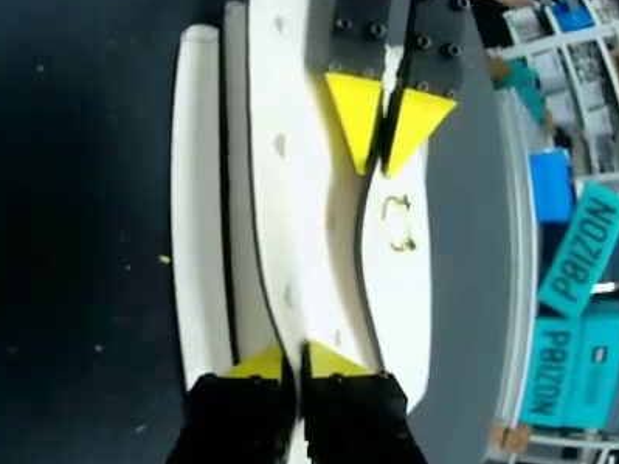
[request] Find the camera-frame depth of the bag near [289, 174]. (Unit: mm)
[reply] 108
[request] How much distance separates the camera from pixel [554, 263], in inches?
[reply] 27.4
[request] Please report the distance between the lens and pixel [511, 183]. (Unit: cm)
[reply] 78.3
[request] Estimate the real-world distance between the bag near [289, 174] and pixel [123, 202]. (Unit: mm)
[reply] 66
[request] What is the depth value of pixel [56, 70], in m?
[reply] 0.091
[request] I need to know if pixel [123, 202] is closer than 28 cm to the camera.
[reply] yes
